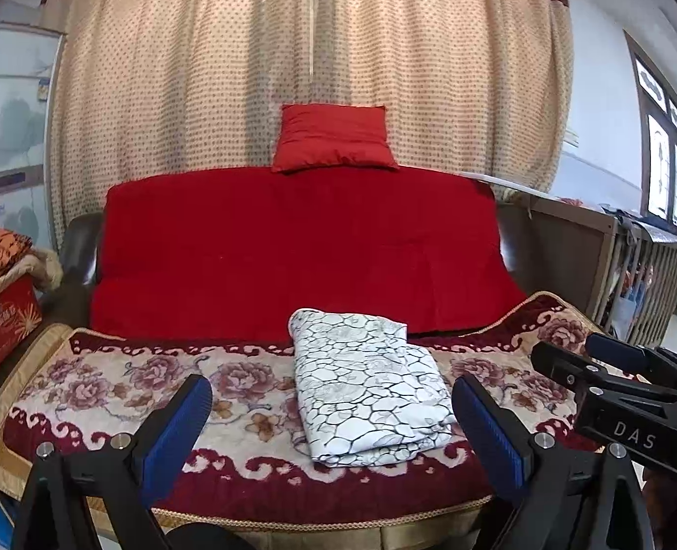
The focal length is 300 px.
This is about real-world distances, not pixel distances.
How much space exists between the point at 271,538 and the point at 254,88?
1.302 meters

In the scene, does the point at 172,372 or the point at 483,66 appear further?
the point at 483,66

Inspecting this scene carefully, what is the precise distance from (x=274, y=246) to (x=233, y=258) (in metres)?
0.123

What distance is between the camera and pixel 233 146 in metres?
1.028

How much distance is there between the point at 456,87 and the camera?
1.021 metres

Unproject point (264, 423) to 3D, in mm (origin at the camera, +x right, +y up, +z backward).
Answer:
(-122, -246, -447)

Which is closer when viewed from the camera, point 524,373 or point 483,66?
point 524,373

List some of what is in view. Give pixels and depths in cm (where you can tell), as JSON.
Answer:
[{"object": "red cushion", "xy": [333, 138], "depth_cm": 93.9}, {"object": "wooden cot", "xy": [646, 268]}]

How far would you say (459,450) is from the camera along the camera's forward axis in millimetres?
393

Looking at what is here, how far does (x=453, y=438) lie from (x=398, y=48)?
132.3 cm

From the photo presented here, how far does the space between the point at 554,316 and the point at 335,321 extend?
1.976 feet

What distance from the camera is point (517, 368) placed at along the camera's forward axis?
0.611 meters

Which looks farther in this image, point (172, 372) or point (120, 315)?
point (120, 315)

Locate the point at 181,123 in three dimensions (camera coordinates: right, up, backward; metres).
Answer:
(-0.605, 0.598, -0.951)

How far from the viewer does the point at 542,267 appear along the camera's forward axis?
0.972 metres

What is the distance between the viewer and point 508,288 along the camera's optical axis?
0.868 metres

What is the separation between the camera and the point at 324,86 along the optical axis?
1.038m

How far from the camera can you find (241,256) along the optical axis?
836 millimetres
